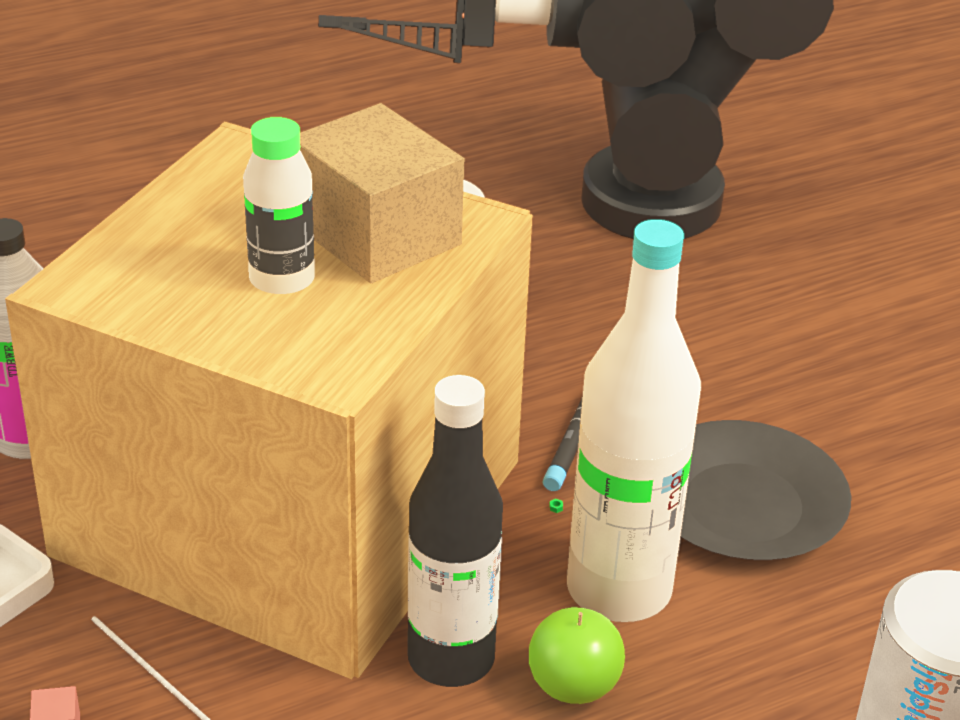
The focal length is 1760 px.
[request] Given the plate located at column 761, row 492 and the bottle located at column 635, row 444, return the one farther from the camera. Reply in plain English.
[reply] the plate
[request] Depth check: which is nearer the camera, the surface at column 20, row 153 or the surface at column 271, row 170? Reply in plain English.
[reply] The surface at column 271, row 170 is nearer.
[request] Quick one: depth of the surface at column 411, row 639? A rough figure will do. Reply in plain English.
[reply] 4 ft, roughly.
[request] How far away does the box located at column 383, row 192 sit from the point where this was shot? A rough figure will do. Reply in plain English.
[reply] 4 ft or so.
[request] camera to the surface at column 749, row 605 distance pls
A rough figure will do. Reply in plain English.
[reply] Close to 4 ft.
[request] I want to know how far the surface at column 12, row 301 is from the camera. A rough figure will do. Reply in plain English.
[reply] 4 ft from the camera.
